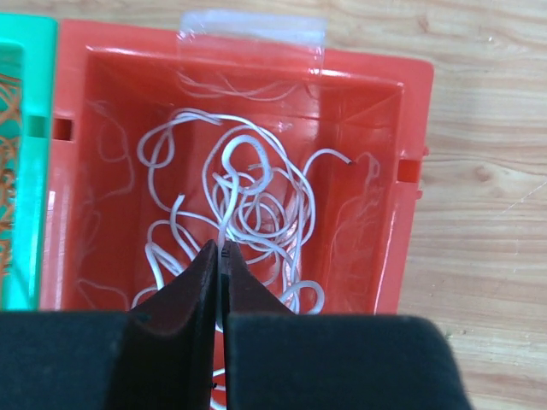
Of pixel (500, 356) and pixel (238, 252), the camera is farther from pixel (500, 356).
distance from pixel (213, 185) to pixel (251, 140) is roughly 3.0 centimeters
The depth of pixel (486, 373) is 21.4 centimeters.
